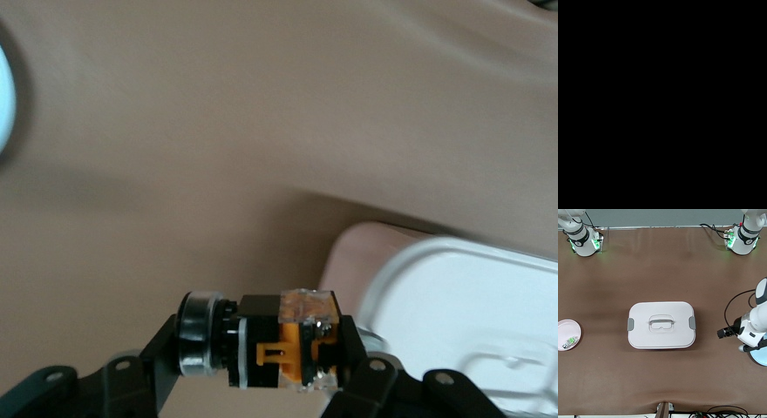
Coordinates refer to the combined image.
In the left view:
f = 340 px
sensor-to-orange switch located at <277, 348> distance - 13 centimeters
estimated depth of the point at <439, 351> - 29 centimeters
the point at <151, 105> camera depth - 33 centimeters
the point at <398, 209> z distance from camera - 41 centimeters
the point at <173, 180> z-depth - 35 centimeters
